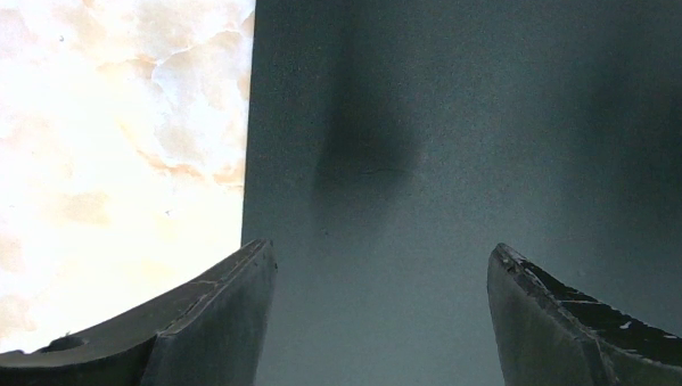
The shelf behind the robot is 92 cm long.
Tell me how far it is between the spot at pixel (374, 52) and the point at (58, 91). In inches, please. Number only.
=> 4.2
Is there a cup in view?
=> No
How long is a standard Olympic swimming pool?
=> 50 metres
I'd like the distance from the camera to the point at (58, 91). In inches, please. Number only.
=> 6.6
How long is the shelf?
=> 92 cm
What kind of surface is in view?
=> Dark matte surface beside pale marbled one
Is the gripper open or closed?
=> The gripper is open, with its two fingers apart.
